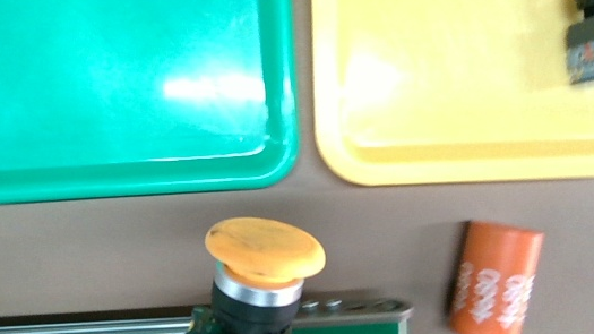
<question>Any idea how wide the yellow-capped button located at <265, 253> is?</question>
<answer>1.6 inches.</answer>
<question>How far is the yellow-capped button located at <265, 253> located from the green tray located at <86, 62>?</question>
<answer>9.0 inches.</answer>
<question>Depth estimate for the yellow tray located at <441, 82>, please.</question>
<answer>12.0 inches.</answer>
